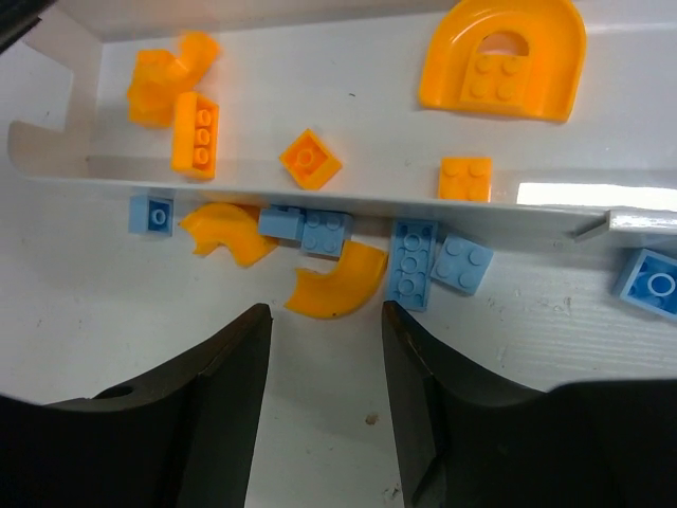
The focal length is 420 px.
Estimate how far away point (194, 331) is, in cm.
18.3
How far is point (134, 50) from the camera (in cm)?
19.9
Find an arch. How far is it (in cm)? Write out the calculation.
Location: (467, 78)
Edges: (430, 46), (582, 62)
Apparent size = √((582 − 430)² + (62 − 46)²) = 153 px
True size ≈ 4.8 cm
Depth = focal length × true size / apparent size = 420 × 4.8 / 153 = 13.2 cm
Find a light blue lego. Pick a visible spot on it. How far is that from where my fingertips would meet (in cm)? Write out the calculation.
Where the fingertips would meet: at (325, 311), depth ≈ 14.9 cm
Light blue lego: at (461, 264), depth ≈ 13.8 cm
Ahead = object depth − fingertip depth = 13.8 − 14.9 = -1.1 cm
Right of the fingertips ≈ 4.5 cm
Down from the fingertips ≈ -1.7 cm
Distance = √(ahead² + right² + down²) = √((-1.1)² + 4.5² + (-1.7)²) = 4.9 cm
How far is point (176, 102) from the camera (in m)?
0.170
